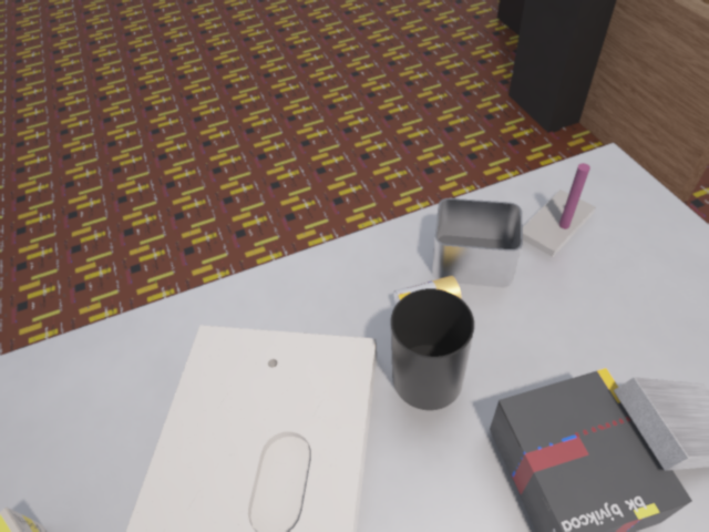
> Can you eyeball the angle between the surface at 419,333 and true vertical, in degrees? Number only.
0
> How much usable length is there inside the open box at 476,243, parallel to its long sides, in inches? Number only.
2.6
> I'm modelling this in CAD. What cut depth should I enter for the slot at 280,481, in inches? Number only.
0.4
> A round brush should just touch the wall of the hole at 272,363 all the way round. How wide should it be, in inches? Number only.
0.3
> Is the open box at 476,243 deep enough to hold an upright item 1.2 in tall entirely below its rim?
yes
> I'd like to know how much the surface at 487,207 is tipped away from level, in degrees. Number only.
89
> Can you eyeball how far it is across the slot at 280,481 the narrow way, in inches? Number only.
1.4
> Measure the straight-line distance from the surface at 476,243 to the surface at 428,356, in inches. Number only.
5.1
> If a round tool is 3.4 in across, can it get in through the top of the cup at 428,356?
no
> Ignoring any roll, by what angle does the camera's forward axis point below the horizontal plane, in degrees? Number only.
51
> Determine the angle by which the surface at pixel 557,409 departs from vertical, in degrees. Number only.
90
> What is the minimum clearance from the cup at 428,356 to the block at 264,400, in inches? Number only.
0.5
